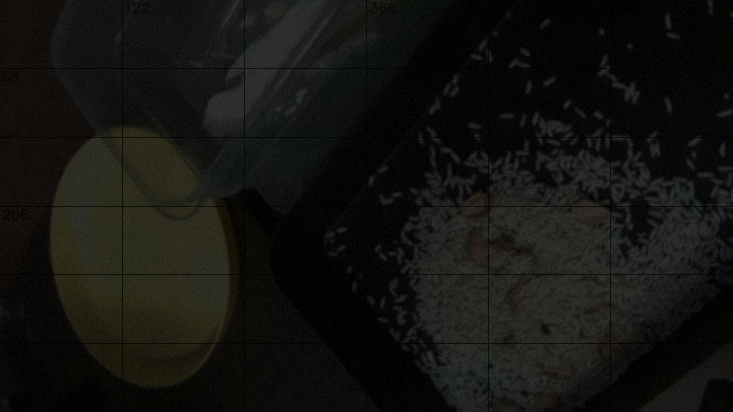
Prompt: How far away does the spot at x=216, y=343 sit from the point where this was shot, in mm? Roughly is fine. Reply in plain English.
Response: 415 millimetres or so.

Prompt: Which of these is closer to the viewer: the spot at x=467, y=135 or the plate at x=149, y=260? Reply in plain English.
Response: The closer one is the spot at x=467, y=135.

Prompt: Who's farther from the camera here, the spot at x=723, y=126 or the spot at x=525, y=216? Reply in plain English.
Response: The spot at x=525, y=216 is deeper.

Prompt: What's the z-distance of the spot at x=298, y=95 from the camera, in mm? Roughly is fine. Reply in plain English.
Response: The depth is 275 millimetres.

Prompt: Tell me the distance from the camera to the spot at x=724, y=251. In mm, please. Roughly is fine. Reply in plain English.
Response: Looks like 253 millimetres.

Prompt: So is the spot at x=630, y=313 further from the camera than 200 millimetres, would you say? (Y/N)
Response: Y

